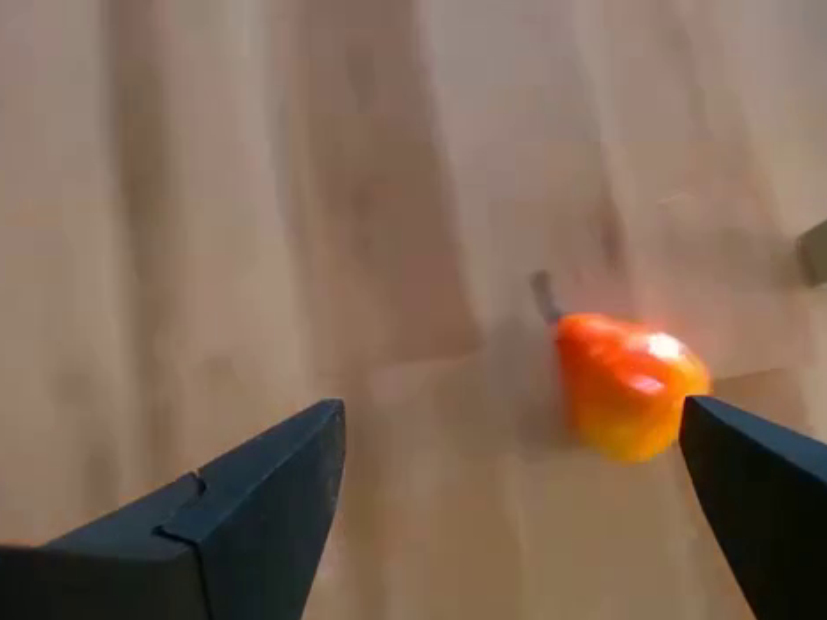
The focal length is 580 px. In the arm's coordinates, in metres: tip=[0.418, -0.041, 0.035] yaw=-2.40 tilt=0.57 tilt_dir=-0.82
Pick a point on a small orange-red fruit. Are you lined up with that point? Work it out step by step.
Small orange-red fruit: at (627, 388)
Going straight down, the gripper lands at: (512, 421)
Error right in the image ~ 0.022 m
Error up in the image ~ 0.007 m
Image right, in the arm's axes = (cos(yaw), sin(yaw)) = (cos(-2.40), sin(-2.40)) = (-0.737, -0.675)
Image up, in the arm's axes = (-sin(yaw), cos(yaw)) = (0.675, -0.737)
Move = error right * image right + error up * image up = 0.022 * (-0.737, -0.675) + 0.007 * (0.675, -0.737) = (-0.011, -0.020) m
New position = tip + move = (0.418, -0.041) + (-0.011, -0.020) = (0.407, -0.061) m
Distance to move = sqrt((-0.011)**2 + (-0.020)**2) = 0.023 m
Lined up (within 0.02 m)? 0.023 >= 0.02, so no
